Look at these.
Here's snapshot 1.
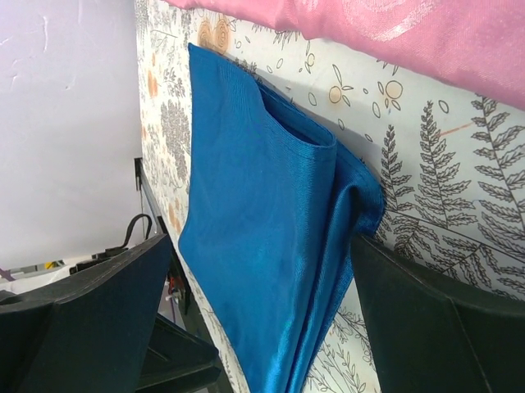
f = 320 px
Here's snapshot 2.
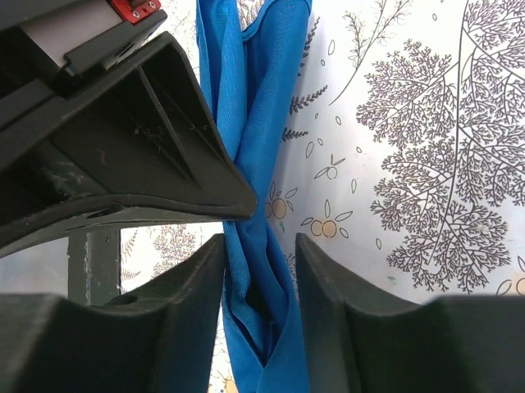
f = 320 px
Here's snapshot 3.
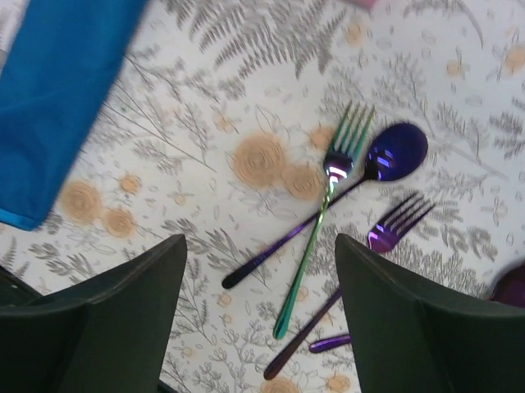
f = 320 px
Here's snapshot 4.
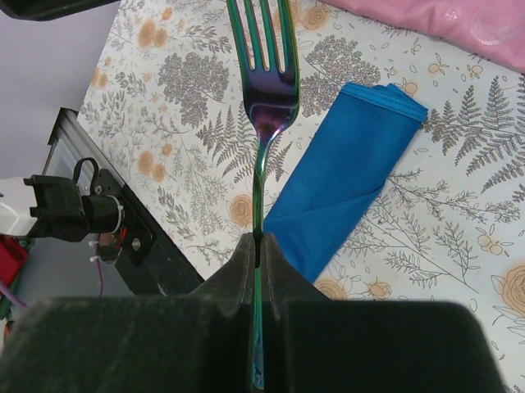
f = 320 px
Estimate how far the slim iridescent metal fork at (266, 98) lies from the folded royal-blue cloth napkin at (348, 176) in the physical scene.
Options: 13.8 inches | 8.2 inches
8.2 inches
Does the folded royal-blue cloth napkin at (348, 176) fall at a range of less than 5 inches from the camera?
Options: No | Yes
No
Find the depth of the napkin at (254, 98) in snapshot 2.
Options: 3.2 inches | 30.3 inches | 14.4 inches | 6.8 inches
6.8 inches
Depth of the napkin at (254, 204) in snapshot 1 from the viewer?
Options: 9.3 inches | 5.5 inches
9.3 inches
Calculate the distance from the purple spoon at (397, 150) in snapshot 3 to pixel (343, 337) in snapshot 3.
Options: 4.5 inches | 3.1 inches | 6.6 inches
6.6 inches
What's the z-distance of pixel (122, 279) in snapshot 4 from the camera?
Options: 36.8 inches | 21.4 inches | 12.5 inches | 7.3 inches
21.4 inches
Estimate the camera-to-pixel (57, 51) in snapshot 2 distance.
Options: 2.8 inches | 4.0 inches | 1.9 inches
2.8 inches
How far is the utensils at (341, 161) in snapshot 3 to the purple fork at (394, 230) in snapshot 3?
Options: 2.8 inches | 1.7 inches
2.8 inches
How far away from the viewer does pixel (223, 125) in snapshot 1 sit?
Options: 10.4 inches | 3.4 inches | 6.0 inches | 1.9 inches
10.4 inches
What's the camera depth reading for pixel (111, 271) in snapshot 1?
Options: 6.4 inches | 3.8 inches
3.8 inches
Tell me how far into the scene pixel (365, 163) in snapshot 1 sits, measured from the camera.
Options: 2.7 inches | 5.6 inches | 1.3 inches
5.6 inches
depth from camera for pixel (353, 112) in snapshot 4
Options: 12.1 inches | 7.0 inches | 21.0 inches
12.1 inches
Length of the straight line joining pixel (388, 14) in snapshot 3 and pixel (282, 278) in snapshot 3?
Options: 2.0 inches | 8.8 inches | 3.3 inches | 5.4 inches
8.8 inches
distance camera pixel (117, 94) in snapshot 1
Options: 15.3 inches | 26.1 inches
26.1 inches
